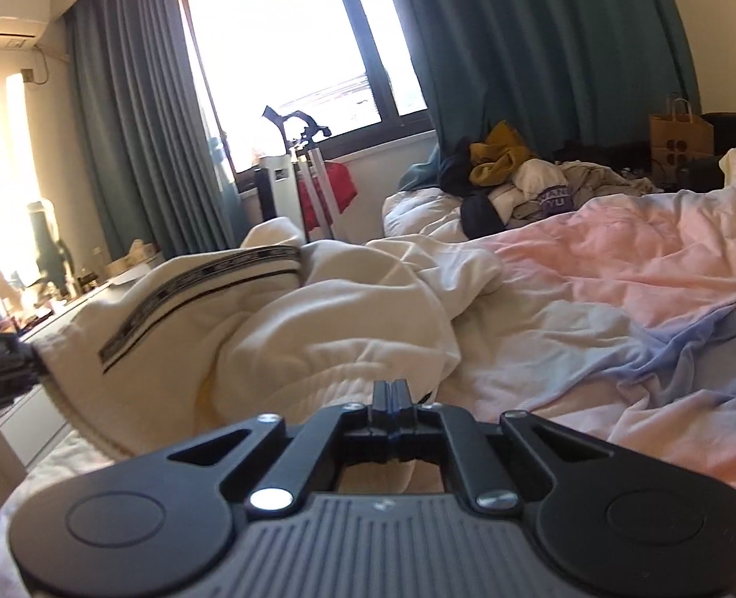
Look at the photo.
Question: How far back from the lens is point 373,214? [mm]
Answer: Somewhere near 1704 millimetres.

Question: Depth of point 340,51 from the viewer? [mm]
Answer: 1655 millimetres or so.

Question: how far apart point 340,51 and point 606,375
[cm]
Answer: They're about 191.9 centimetres apart.

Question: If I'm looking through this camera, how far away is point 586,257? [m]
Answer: I'd say 0.488 metres.

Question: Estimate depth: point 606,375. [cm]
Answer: Close to 28.5 centimetres.

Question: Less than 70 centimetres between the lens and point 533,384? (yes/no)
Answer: yes

